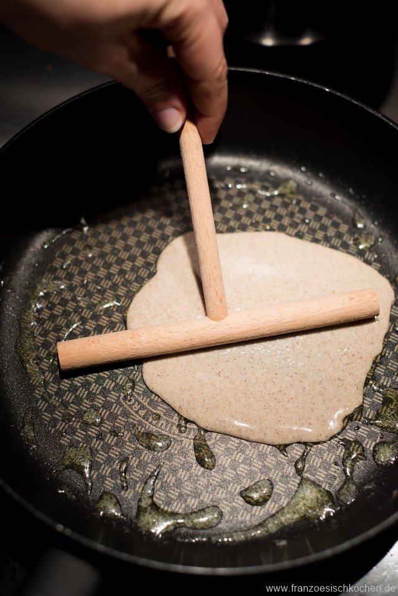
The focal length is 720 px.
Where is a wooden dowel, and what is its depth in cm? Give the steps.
Pixel: (219, 329)
Opposite edges: (60, 357), (378, 302)
Span in the image = √((378 - 60)² + (357 - 302)²) = 323 px
True span ≈ 17.5 cm
Depth = focal length × true span / span in the image = 720 × 17.5 / 323 = 39.0 cm
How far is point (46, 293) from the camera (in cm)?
42.6
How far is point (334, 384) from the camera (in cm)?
40.0
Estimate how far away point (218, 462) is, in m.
0.388
